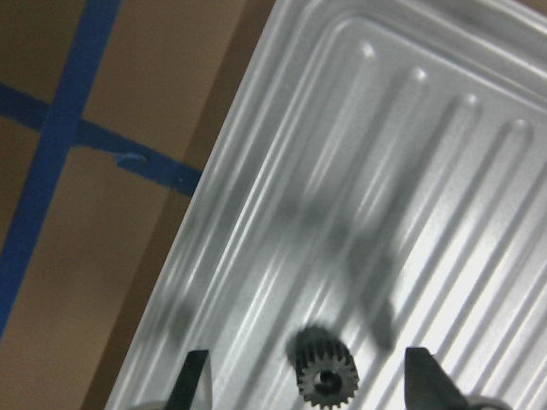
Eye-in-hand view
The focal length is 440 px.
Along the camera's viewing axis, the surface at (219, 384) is 159 millimeters out.
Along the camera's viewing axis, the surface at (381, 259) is 153 millimeters out.
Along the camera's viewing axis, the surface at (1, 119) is 141 millimeters out.
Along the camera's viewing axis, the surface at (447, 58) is 142 millimeters out.
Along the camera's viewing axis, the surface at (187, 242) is 149 millimeters out.
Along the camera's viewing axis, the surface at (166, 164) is 146 millimeters out.
